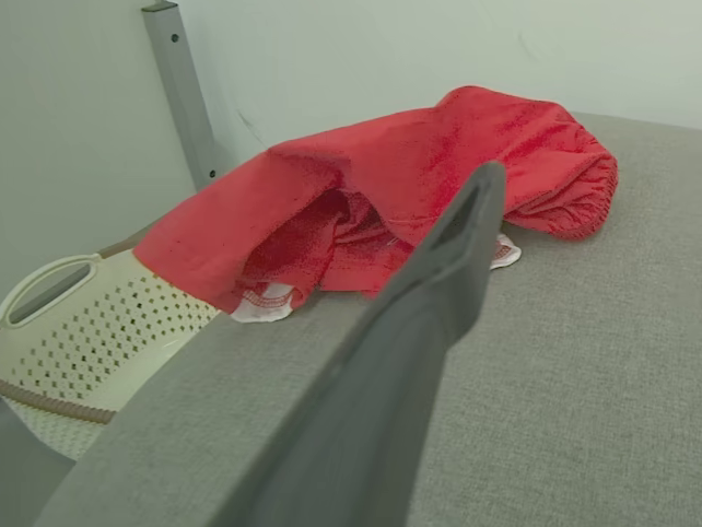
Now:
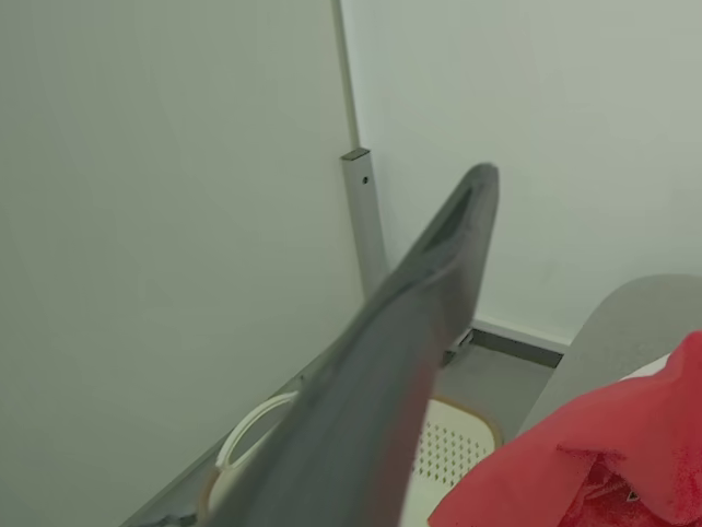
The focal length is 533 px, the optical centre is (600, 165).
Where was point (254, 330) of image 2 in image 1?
[40, 191]
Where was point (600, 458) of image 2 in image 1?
[338, 175]
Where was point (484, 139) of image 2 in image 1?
out of view
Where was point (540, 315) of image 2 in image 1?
hidden
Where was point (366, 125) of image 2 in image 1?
out of view
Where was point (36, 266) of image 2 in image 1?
out of view
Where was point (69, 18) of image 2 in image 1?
out of view
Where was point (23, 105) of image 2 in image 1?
out of view
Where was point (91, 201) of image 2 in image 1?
out of view
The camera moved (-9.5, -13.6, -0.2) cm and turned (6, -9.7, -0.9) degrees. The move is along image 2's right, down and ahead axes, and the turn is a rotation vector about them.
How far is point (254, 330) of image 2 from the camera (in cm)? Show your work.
Same point in image 1: (40, 191)
Lens distortion: too large to triangulate
Depth by eye: about 71.7 cm
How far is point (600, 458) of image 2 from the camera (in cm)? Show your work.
Same point in image 1: (338, 175)
Lens distortion: small
Corrected for the turn = (338, 175) rotated by (-6, 9.7, 0.9) degrees = (441, 226)
Parallax in y = 226 - 458 = -232 px
Pixels from centre = 226 - 165 = 61 px
Depth = (focal length * move down - pixels from centre * move ahead) / parallax = (533 * (-13.6) - 61 * (-0.2)) / (-232) = (-7248.8 - (-12.2)) / (-232) = -7236.6 / (-232) = 31.2 cm
